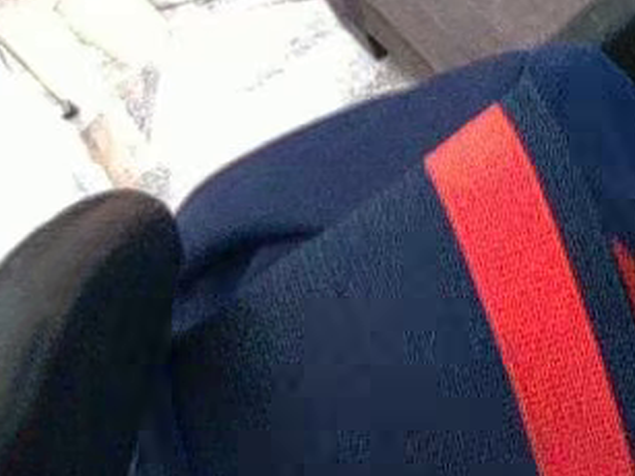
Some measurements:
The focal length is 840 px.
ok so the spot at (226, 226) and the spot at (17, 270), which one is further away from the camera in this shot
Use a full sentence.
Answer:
Of the spot at (226, 226) and the spot at (17, 270), the one farther from the camera is the spot at (226, 226).
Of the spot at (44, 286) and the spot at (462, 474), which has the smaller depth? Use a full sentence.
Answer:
Depth-wise, of the spot at (44, 286) and the spot at (462, 474), the nearer is the spot at (44, 286).
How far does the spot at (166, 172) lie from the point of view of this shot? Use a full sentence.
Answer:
The camera depth at the spot at (166, 172) is 99.3 cm.
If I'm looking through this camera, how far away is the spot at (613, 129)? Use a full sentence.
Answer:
The estimated depth of the spot at (613, 129) from the camera is 11.1 cm.
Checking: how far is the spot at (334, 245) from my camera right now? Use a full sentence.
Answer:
Relative to the camera, the spot at (334, 245) sits at a depth of 10.6 cm.
